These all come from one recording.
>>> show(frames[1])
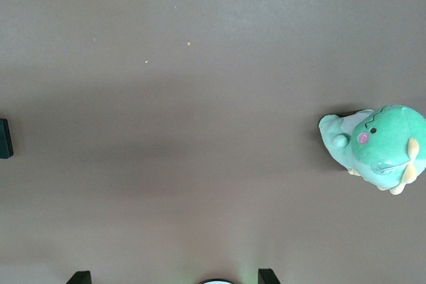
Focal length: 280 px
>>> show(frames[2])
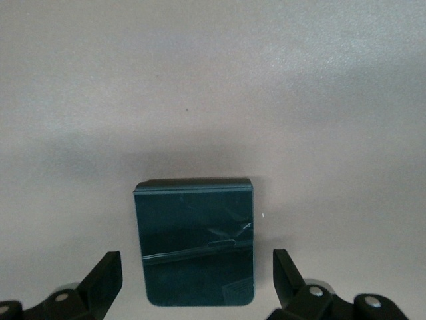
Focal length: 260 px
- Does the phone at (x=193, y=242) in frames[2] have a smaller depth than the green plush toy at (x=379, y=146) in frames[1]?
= Yep.
